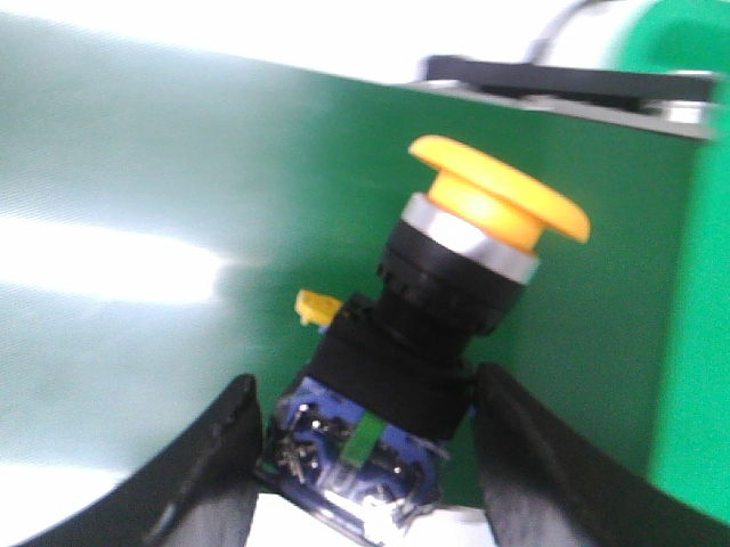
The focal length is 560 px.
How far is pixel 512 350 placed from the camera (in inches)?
8.26

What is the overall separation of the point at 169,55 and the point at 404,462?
0.517 feet

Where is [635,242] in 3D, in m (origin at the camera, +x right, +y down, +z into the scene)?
(0.105, -0.008, 0.221)

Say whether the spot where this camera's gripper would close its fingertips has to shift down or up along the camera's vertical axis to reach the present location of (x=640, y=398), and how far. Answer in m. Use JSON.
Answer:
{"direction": "down", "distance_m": 0.021}

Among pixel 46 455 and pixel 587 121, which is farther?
pixel 587 121

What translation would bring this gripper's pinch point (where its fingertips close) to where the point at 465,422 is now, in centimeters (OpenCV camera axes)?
(3.4, 2.6, 8.3)

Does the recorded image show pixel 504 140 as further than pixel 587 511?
Yes

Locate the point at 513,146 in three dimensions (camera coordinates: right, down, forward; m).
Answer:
(0.055, -0.044, 0.212)

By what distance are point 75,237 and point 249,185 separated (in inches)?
2.31

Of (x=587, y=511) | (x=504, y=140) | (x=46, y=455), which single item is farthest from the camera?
(x=504, y=140)

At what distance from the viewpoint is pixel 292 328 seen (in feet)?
0.645

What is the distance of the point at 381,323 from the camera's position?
110 millimetres

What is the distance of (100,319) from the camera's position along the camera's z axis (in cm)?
18.6

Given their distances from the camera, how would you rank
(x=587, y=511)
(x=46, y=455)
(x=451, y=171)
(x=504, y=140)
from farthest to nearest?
(x=504, y=140), (x=46, y=455), (x=451, y=171), (x=587, y=511)

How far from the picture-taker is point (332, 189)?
0.200 metres

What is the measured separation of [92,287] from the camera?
0.186m

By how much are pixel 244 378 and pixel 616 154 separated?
0.579 feet

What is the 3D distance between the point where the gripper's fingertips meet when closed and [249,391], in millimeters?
28

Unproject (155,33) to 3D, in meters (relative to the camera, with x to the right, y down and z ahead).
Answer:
(-0.073, -0.078, 0.193)

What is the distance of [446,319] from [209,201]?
0.116 meters

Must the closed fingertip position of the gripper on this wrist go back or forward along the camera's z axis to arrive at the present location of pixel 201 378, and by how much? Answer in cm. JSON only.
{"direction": "forward", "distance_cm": 7.3}

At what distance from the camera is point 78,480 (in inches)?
7.13

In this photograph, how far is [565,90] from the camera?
221 millimetres

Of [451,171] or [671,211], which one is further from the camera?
[671,211]

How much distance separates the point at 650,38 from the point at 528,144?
9.5 centimetres

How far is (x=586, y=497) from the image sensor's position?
0.229ft

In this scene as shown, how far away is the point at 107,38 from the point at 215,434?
15.7 centimetres
